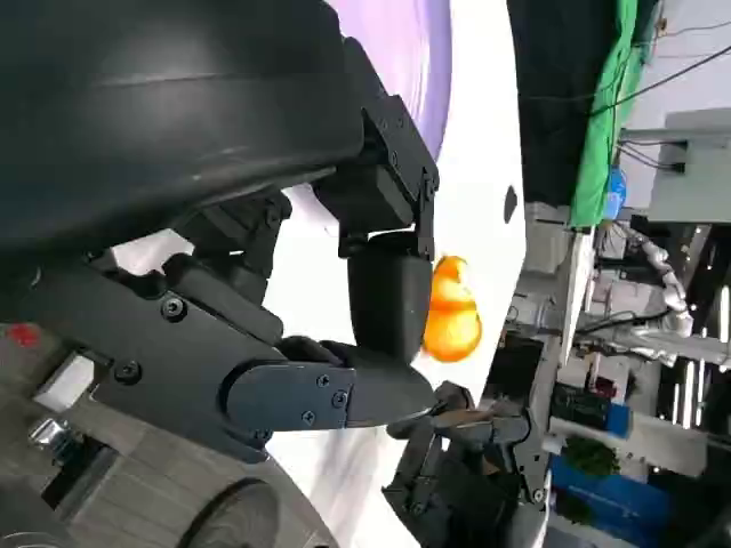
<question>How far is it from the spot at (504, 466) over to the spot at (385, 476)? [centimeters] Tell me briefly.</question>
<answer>21.3 centimeters</answer>
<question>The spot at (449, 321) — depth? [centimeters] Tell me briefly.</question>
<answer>Approximately 39.6 centimeters.</answer>
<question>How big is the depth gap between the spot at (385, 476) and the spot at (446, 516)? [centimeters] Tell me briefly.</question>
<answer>The spot at (385, 476) is farther by 19.4 centimeters.</answer>
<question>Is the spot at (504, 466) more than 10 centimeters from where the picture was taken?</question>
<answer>yes</answer>
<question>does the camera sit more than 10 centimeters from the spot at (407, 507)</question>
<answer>yes</answer>
